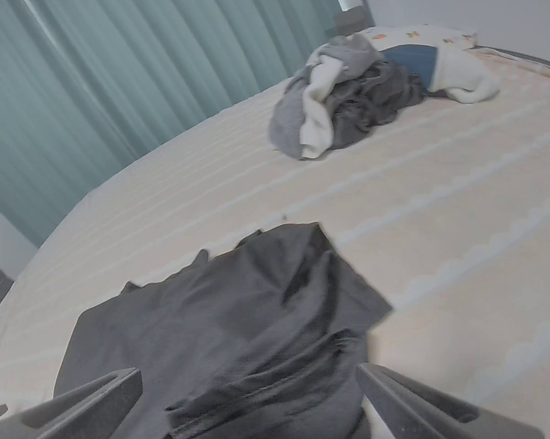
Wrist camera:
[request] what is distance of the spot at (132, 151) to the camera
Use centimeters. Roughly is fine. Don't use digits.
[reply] One hundred fifty-one centimetres.
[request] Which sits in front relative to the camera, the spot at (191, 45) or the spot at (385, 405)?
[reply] The spot at (385, 405).
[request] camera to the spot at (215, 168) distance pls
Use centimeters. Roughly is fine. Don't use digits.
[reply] Forty-eight centimetres.
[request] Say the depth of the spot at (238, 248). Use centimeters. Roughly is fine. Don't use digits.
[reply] Twenty-four centimetres.
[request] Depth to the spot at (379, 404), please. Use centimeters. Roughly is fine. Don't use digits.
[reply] Seven centimetres.
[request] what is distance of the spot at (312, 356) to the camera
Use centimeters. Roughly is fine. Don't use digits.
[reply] Twelve centimetres.
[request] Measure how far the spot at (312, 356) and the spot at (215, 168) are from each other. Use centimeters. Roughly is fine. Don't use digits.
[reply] Forty-three centimetres.
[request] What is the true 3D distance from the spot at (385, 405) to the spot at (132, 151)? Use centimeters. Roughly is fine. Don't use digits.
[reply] One hundred eighty-eight centimetres.
